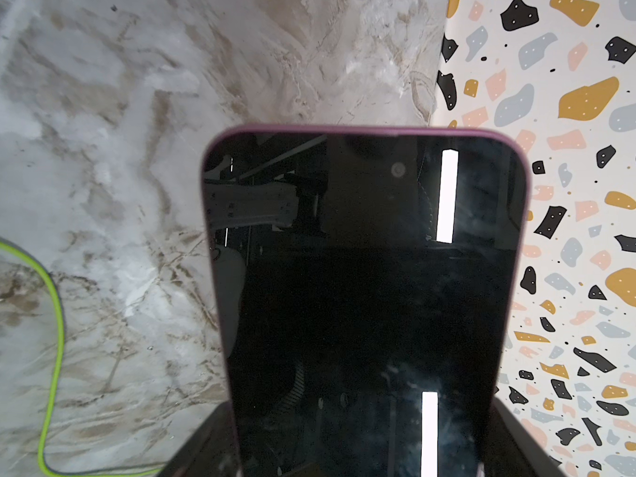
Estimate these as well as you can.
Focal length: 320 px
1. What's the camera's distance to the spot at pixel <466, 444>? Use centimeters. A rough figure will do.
8 centimeters
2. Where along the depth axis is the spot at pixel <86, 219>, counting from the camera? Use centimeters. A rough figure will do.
19 centimeters
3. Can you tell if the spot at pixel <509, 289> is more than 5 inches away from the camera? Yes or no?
no
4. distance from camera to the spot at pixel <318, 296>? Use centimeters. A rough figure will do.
7 centimeters
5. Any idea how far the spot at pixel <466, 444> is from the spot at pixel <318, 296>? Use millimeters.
53 millimeters
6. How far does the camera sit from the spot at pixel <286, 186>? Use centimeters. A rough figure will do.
7 centimeters
